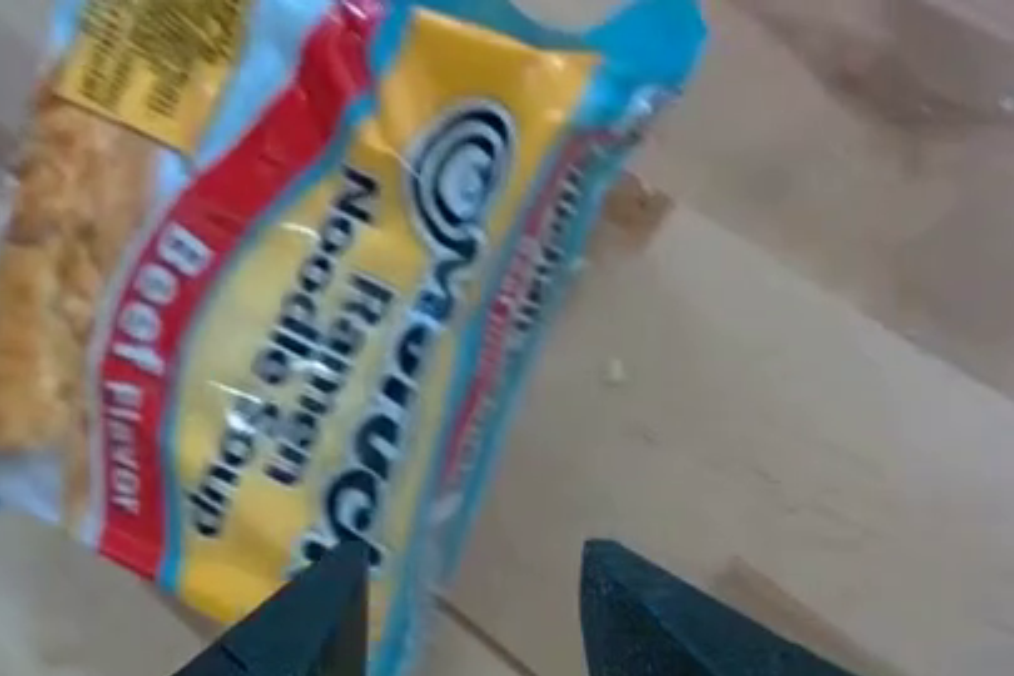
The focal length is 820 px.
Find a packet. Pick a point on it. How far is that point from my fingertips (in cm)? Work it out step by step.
Where the fingertips would meet: pixel (494, 587), depth: about 10.9 cm
Packet: pixel (316, 174), depth: about 13.8 cm
Ahead = object depth - fingertip depth = 13.8 - 10.9 = 2.9 cm
Right of the fingertips: about -2.7 cm
Down from the fingertips: about -6.5 cm
Straight-line distance = sqrt(ahead^2 + right^2 + down^2) = sqrt(2.9^2 + (-2.7)^2 + (-6.5)^2) = 7.6 cm
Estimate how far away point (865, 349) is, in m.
0.136
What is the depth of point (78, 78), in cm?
15.4
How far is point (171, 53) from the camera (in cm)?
14.8
